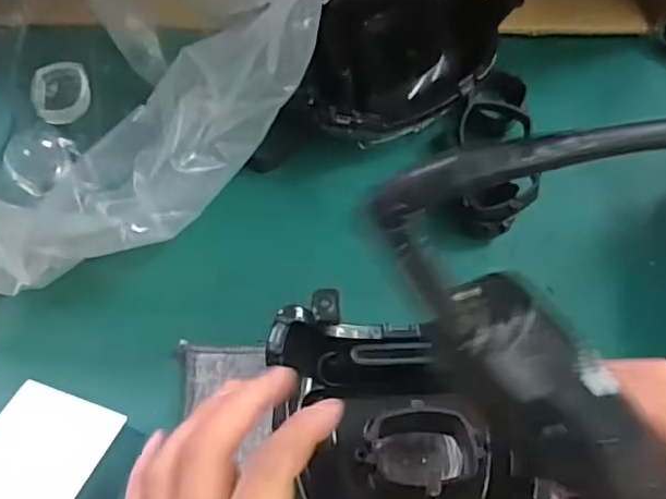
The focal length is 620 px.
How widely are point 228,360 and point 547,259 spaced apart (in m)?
0.203

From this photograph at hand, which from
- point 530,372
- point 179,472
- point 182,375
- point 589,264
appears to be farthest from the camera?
point 589,264

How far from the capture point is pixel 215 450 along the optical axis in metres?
0.228

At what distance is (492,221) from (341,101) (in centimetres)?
12.3

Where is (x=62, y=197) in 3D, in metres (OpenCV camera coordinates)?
(-0.147, -0.029, 0.342)

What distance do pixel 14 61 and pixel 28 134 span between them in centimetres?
5.1

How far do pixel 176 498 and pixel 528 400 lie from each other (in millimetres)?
133

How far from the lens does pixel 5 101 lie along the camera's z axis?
0.397m

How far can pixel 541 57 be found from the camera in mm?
477

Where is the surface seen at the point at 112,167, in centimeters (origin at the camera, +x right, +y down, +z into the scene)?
(-12.2, -4.6, 34.8)

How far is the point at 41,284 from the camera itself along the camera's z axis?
34.7 cm

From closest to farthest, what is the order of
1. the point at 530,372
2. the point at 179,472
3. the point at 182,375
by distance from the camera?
the point at 530,372 < the point at 179,472 < the point at 182,375

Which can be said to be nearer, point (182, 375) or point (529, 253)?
point (182, 375)

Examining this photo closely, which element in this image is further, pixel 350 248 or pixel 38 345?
pixel 350 248

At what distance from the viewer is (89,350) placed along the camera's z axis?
339 millimetres

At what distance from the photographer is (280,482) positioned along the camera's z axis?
0.688 ft

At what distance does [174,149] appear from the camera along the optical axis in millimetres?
313

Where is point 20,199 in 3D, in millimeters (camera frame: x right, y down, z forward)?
(-190, -31, 383)

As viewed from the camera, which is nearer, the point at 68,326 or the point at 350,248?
the point at 68,326

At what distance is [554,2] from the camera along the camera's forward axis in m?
0.472

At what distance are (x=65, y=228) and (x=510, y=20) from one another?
0.363 metres

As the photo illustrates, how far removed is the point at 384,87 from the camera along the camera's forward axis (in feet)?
1.329

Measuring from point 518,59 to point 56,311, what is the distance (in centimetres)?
37.6
